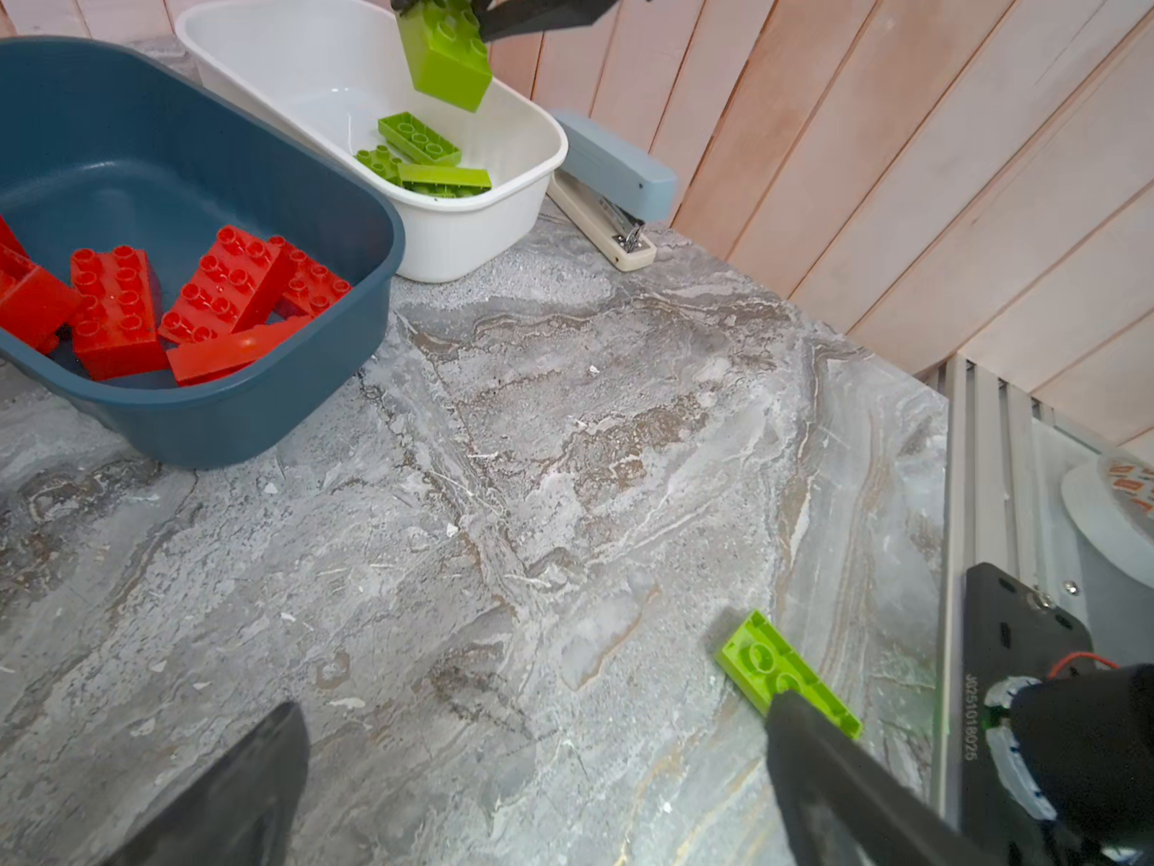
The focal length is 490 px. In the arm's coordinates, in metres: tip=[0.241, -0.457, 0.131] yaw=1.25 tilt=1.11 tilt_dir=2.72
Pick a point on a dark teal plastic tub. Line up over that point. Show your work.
Dark teal plastic tub: pixel (106, 154)
Where the gripper would land: (469, 780)
Error right in the image: about -0.252 m
Error up in the image: about 0.303 m
Image right, in the arm's axes = (cos(yaw), sin(yaw)) = (cos(1.25), sin(1.25)) = (0.315, 0.949)
Image up, in the arm's axes = (-sin(yaw), cos(yaw)) = (-0.949, 0.315)
Move = error right * image right + error up * image up = -0.252 * (0.315, 0.949) + 0.303 * (-0.949, 0.315) = (-0.367, -0.144) m
Target = tip + move = (0.241, -0.457) + (-0.367, -0.144) = (-0.126, -0.601) m
Length of the move = sqrt((-0.367)^2 + (-0.144)^2) = 0.394 m
Lined up before the move (within 0.02 m)? 0.394 >= 0.02, so no
